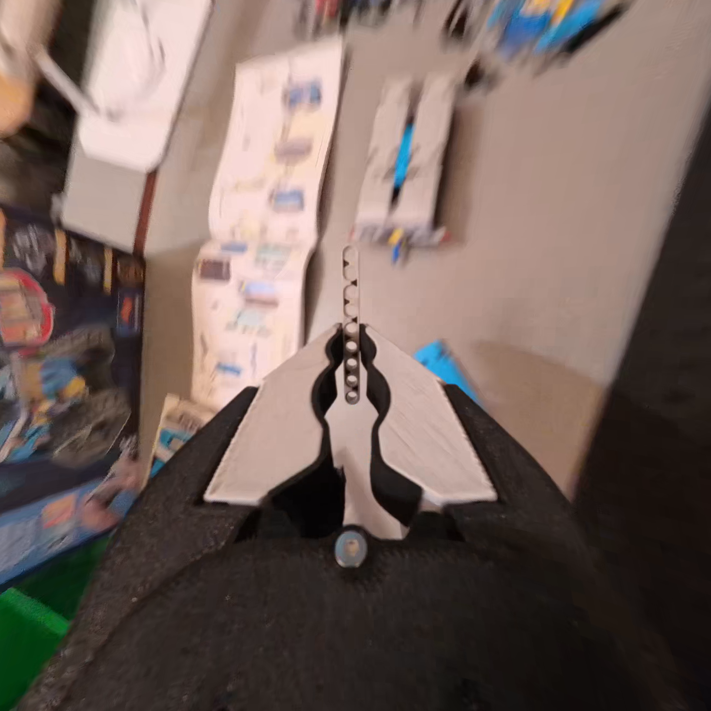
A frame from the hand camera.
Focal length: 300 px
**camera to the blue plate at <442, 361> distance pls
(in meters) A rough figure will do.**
0.24 m

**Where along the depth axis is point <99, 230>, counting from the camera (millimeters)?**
393 mm

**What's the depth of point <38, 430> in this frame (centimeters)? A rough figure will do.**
27 cm

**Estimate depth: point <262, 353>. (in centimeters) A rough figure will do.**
30 cm

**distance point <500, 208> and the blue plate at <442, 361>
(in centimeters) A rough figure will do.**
13 cm

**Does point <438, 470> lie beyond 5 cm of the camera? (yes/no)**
yes

